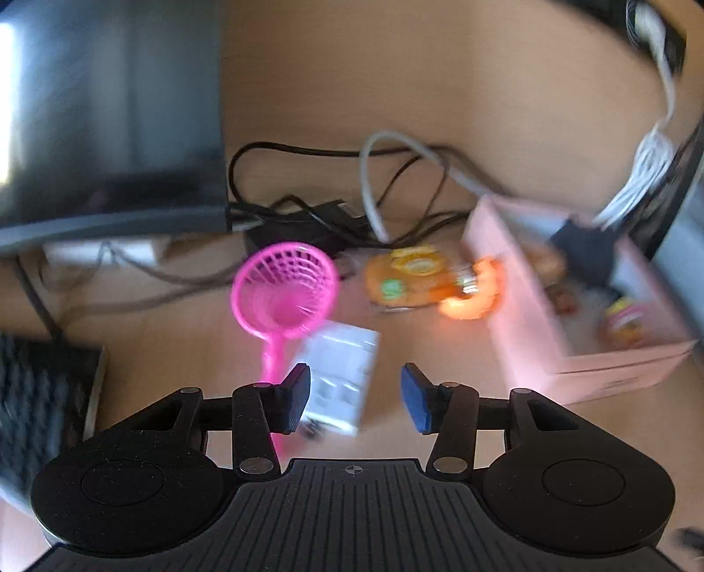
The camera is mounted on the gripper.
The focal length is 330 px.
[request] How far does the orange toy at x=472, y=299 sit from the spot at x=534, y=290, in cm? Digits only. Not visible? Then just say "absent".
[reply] 5.5
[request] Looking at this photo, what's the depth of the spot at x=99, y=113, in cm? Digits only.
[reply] 13.3
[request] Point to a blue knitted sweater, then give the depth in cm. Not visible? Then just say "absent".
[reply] absent
